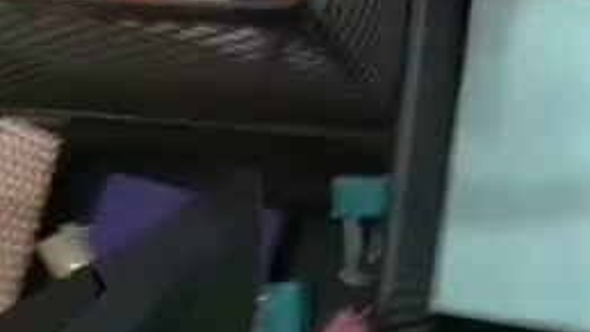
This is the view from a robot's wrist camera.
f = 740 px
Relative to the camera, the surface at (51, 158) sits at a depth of 21.2 centimeters.
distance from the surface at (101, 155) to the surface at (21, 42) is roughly 8.0 centimeters
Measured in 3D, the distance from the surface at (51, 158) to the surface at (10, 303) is 3.9 centimeters.
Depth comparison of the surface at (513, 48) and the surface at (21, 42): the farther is the surface at (513, 48).
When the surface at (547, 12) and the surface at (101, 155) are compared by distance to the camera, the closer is the surface at (547, 12).
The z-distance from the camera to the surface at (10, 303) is 20.8 centimeters.
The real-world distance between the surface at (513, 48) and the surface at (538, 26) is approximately 0.9 centimeters.
